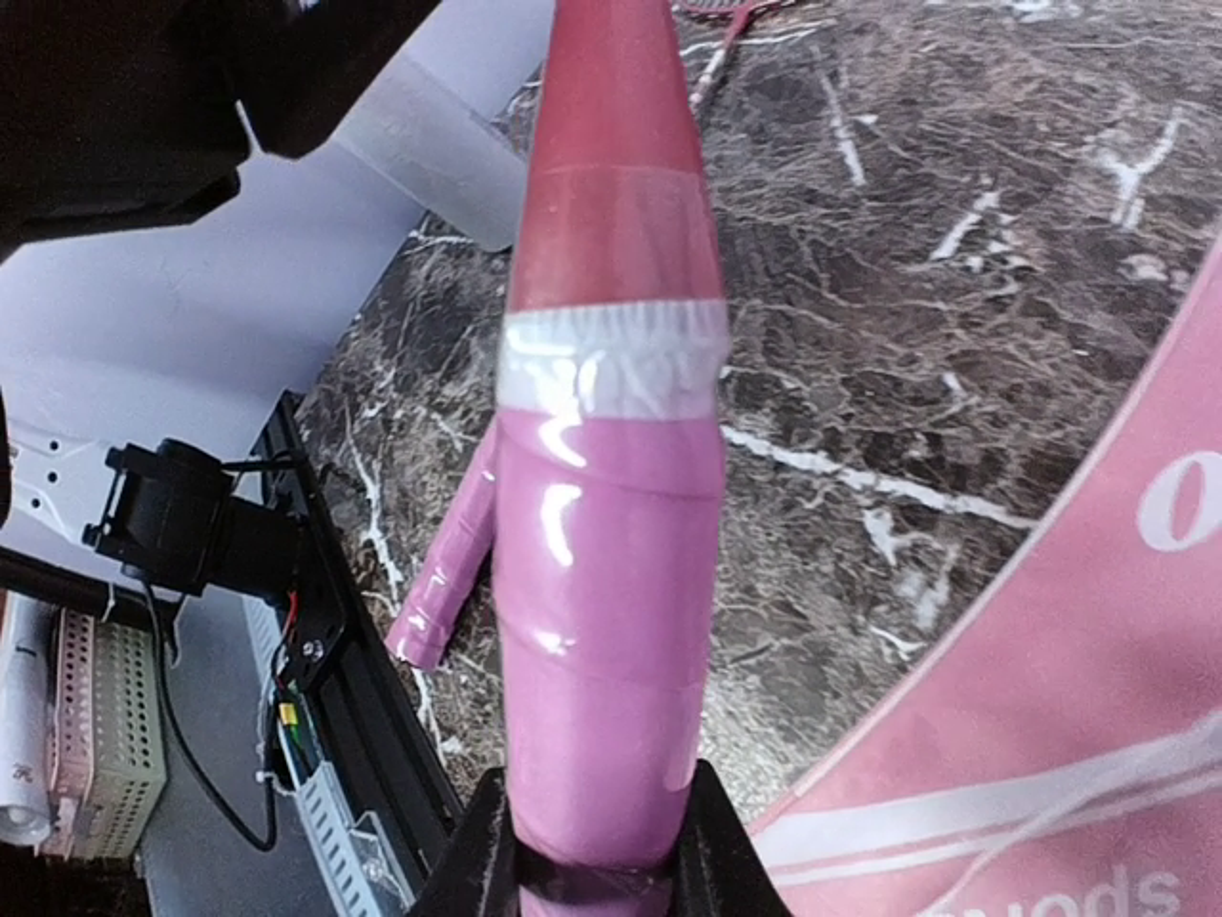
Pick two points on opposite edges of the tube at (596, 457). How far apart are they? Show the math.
Physical size ~ 2.1 cm
Opposite edges: (497, 455), (722, 461)
Apparent size = sqrt((722 - 497)**2 + (461 - 455)**2) = 225 px
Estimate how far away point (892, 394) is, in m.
0.208
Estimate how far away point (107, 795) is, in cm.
45.1
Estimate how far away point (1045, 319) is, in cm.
17.8
